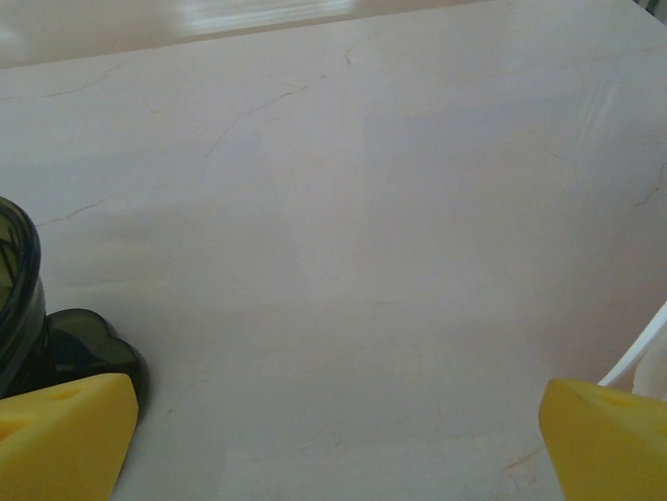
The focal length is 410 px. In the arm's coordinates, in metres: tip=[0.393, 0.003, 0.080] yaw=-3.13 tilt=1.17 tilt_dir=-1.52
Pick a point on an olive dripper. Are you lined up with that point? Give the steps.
Olive dripper: at (20, 313)
Spot straight below the gripper: (356, 466)
Error right in the image ≈ -0.080 m
Error up in the image ≈ 0.019 m
Image right, in the arm's axes = (cos(yaw), sin(yaw)) = (cos(-3.13), sin(-3.13)) = (-1.000, -0.012)
Image up, in the arm's axes = (-sin(yaw), cos(yaw)) = (0.012, -1.000)
Move = error right × image right + error up × image up = -0.080 × (-1.000, -0.012) + 0.019 × (0.012, -1.000) = (0.080, -0.018) m
New position = tip + move = (0.393, 0.003) + (0.080, -0.018) = (0.473, -0.015) m
Length of the move = √(0.080² + (-0.018)²) = 0.082 m
Lined up (within 0.02 m)? 0.082 ≥ 0.02, so no
